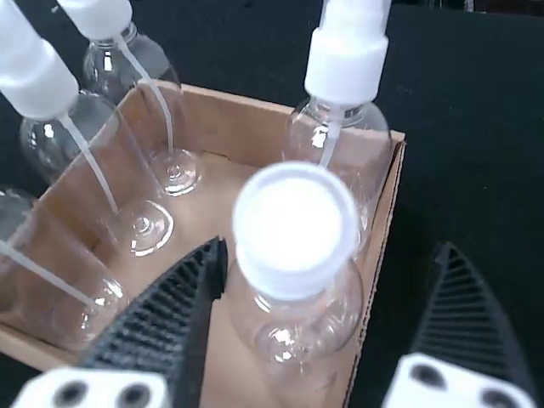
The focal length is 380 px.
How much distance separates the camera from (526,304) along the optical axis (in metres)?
0.188

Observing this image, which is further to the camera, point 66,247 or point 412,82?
point 412,82

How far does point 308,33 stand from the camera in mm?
315

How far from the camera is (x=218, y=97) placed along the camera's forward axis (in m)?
0.207

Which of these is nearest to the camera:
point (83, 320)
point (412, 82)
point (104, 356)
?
point (104, 356)

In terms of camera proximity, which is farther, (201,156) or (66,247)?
(201,156)

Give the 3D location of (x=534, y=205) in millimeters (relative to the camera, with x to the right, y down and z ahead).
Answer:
(150, 3, 217)

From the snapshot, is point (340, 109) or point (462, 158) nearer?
point (340, 109)

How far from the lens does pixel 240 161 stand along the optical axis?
243 mm

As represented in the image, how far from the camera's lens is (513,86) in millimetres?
270

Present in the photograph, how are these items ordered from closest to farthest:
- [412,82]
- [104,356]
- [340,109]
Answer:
[104,356] → [340,109] → [412,82]

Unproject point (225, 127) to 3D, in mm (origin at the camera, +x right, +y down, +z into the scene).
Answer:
(-24, -41, 224)

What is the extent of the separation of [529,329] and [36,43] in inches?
9.17

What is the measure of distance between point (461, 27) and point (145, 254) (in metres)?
0.294

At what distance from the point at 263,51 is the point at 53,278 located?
0.228m

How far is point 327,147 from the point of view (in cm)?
13.1

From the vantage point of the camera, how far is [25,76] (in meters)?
0.121

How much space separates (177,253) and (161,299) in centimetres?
11.4

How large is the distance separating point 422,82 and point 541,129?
0.267ft

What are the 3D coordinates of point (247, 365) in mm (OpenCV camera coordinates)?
(-9, 78, 180)

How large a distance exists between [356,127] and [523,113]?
193mm

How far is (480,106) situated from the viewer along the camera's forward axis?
10.27 inches

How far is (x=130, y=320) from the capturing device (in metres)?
0.092
